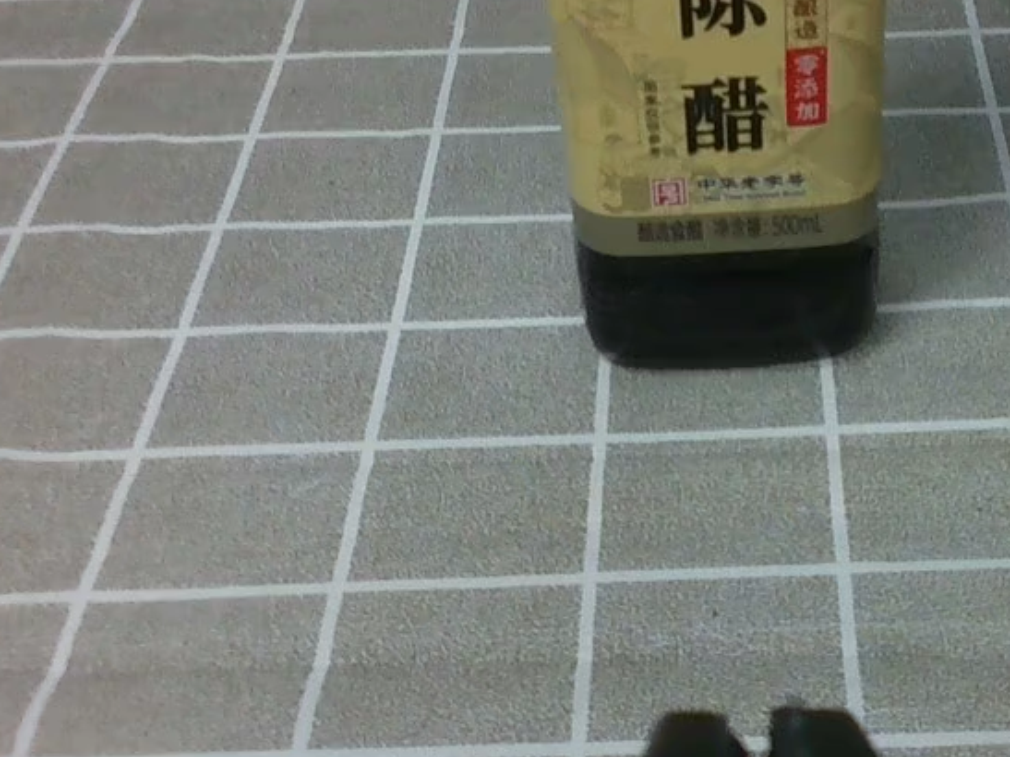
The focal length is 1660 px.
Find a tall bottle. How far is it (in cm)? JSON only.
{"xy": [713, 45], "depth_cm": 30.4}
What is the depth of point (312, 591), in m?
0.318
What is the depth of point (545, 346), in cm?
37.1
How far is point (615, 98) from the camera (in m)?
0.314
